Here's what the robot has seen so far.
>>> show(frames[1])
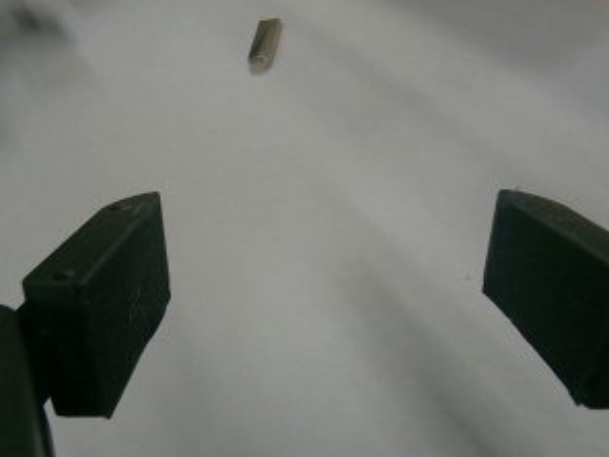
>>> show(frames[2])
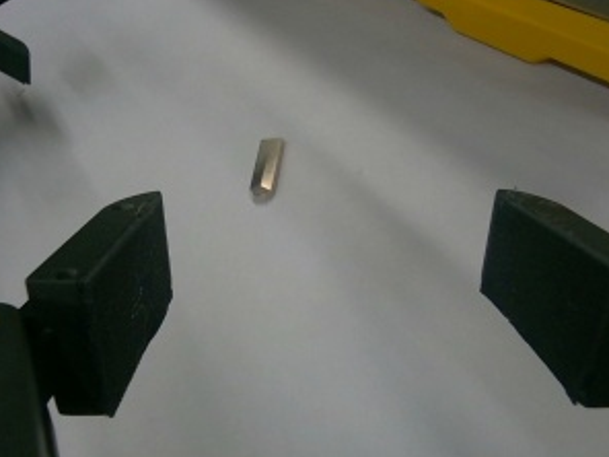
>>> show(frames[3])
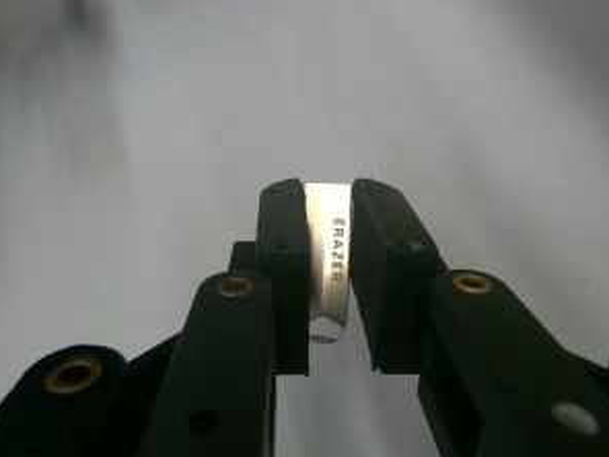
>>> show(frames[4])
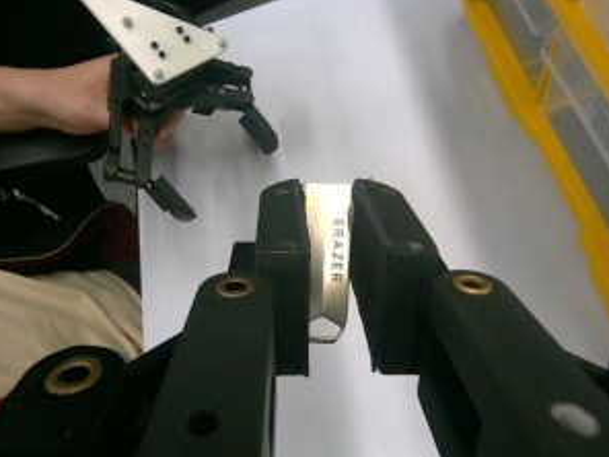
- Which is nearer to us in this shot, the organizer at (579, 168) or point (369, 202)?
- point (369, 202)
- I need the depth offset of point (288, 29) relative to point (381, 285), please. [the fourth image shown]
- 0.389m
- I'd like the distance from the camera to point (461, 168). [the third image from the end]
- 0.209m
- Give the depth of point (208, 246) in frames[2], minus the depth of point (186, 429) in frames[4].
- 0.173m
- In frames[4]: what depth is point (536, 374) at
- 0.056m
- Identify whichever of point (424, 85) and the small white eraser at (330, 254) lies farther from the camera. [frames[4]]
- point (424, 85)
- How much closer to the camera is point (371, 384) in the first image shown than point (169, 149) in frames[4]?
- 0.309m
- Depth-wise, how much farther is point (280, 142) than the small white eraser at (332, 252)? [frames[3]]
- 0.069m
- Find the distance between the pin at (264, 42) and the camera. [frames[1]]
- 0.244m
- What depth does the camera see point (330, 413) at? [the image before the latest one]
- 0.132m
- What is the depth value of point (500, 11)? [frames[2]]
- 0.218m
